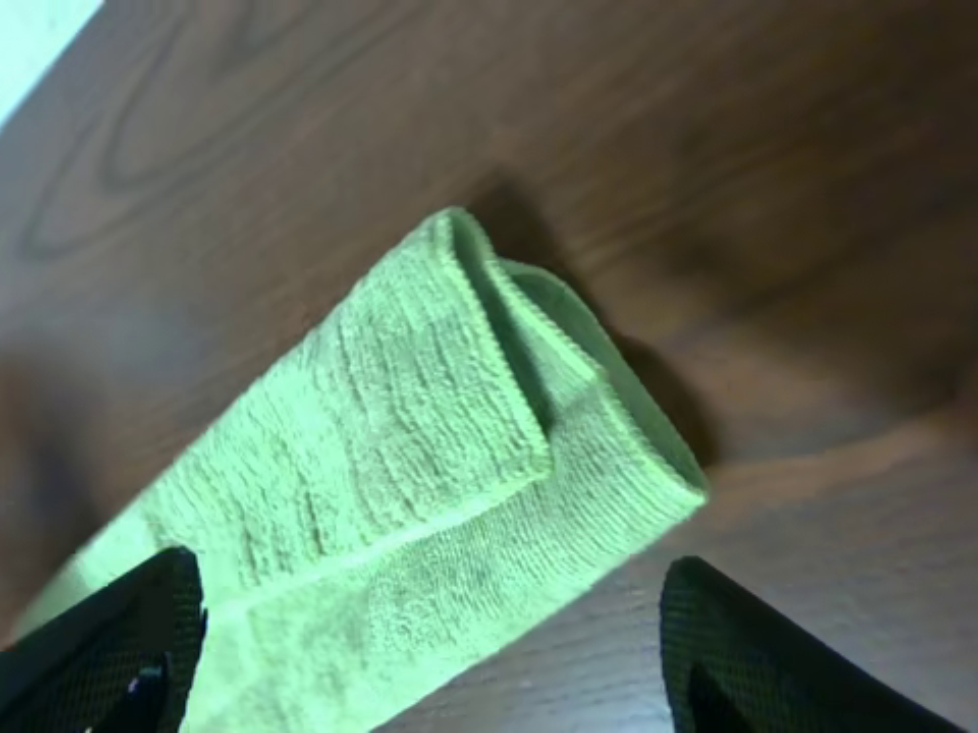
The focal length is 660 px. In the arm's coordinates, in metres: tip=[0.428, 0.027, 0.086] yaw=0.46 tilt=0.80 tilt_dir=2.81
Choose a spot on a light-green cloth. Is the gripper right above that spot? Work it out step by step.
Light-green cloth: at (445, 467)
Spot straight below the gripper: (618, 540)
Error right in the image ≈ -0.050 m
Error up in the image ≈ 0.017 m
Image right, in the arm's axes = (cos(yaw), sin(yaw)) = (cos(0.46), sin(0.46)) = (0.896, 0.444)
Image up, in the arm's axes = (-sin(yaw), cos(yaw)) = (-0.444, 0.896)
Move = error right × image right + error up × image up = -0.050 × (0.896, 0.444) + 0.017 × (-0.444, 0.896) = (-0.052, -0.007) m
Target = tip + move = (0.428, 0.027) + (-0.052, -0.007) = (0.376, 0.020) m
Length of the move = √((-0.052)² + (-0.007)²) = 0.052 m
Lined up (within 0.02 m)? 0.052 ≥ 0.02, so no
